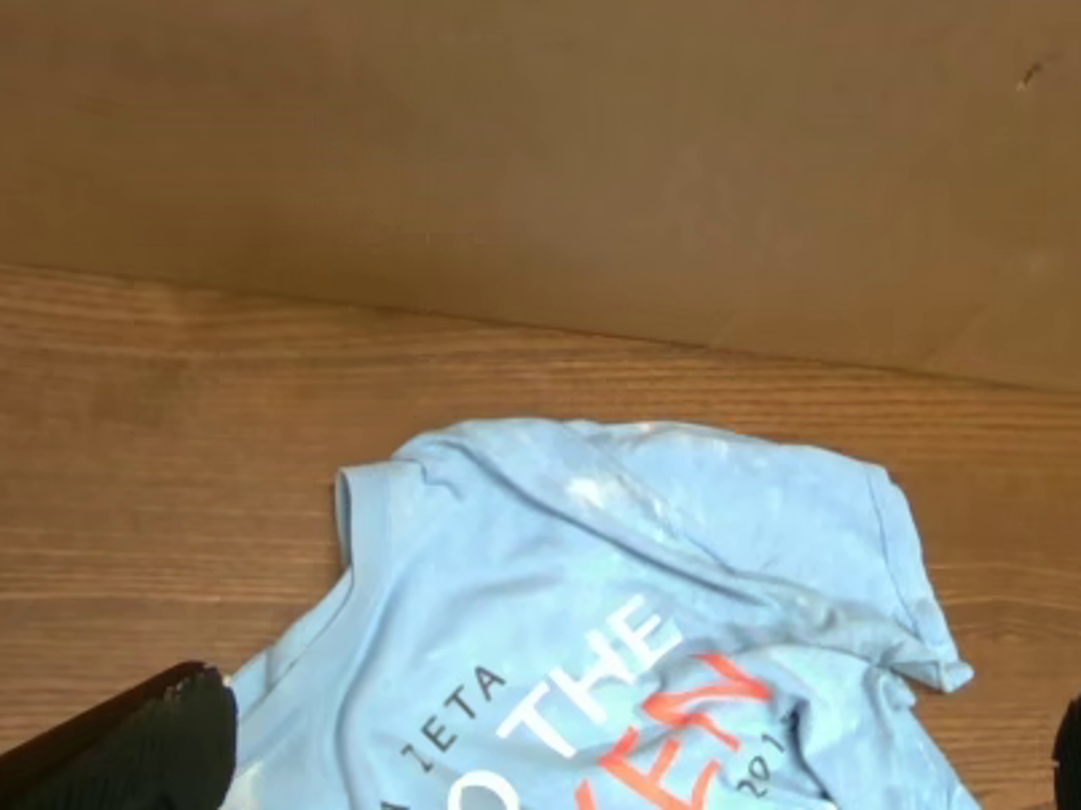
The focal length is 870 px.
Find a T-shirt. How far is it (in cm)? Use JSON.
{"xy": [580, 696], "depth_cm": 40.6}
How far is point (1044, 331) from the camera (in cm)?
53.7
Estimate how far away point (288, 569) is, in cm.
39.5
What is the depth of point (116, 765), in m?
0.07
